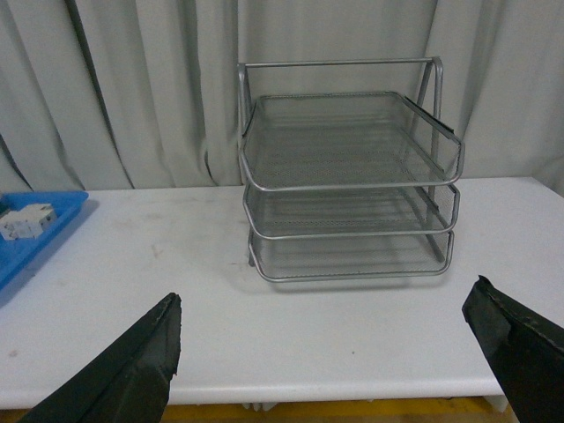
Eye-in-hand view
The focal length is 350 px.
Please tell me the depth of point column 327, row 22 as seen from the camera. Give it in centimeters. Number only. 58.5
How much depth separates point column 251, row 300 from point column 530, row 236 (centimeters)? Number only. 10.3
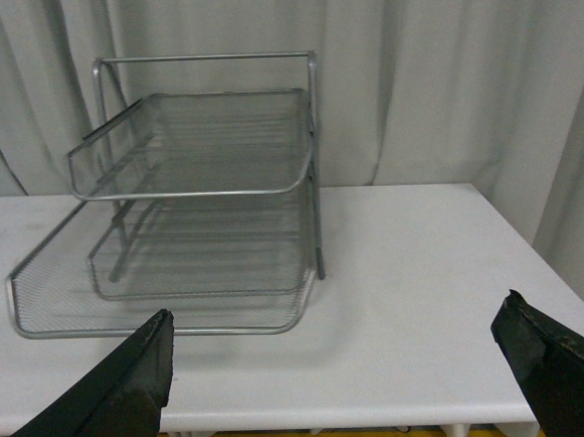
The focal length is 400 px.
Please tell me the depth of point column 487, row 68 as seen from the camera. Give it in centimeters. Number only. 63.3
How much depth separates point column 127, row 360 from point column 304, row 343 (centimeters)? Number only. 35.5
